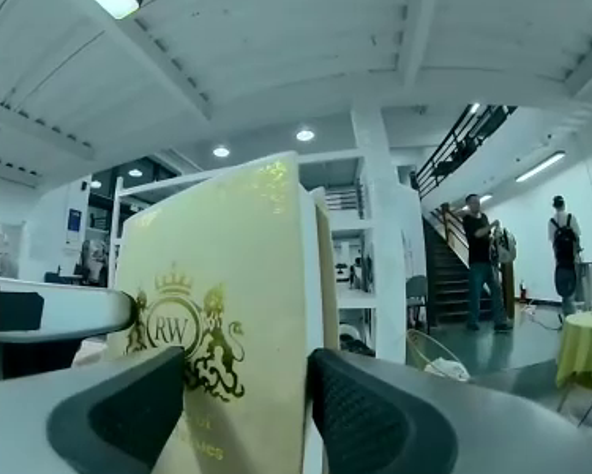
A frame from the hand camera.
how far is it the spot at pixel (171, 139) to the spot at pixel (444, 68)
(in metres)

About 2.76 m

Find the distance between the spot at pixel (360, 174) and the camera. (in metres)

About 1.63 m

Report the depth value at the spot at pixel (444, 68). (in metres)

About 1.74 m

